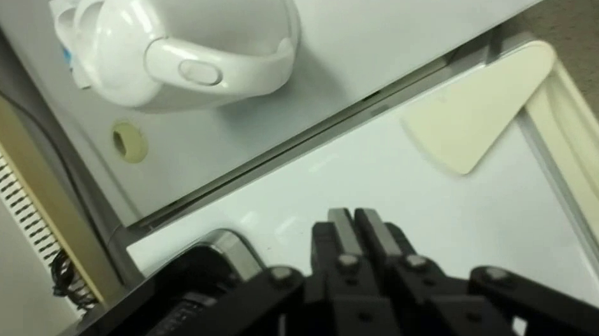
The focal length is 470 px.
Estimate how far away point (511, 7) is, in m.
0.481
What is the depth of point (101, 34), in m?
0.423
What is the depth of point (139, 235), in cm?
62.6
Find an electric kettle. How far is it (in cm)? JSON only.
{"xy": [225, 19], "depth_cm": 47.1}
